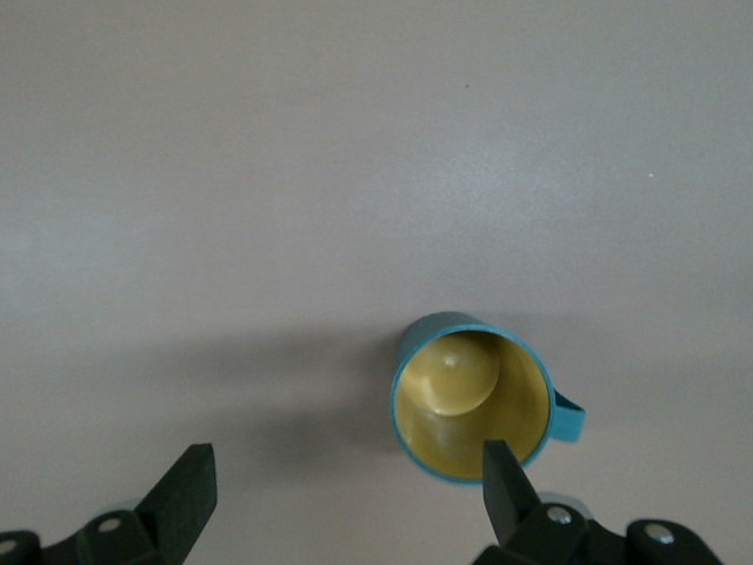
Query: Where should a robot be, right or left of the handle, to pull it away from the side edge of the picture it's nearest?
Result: left
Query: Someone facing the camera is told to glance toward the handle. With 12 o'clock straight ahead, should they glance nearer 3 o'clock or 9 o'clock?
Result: 9 o'clock
